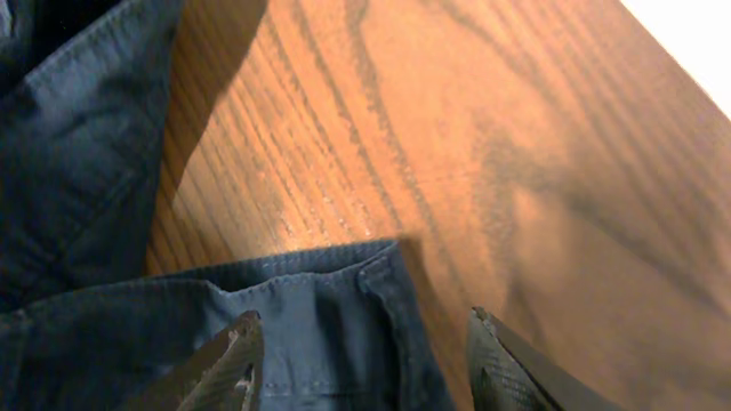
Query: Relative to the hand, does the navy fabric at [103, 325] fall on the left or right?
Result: Left
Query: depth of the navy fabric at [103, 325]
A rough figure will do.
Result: 13 centimeters
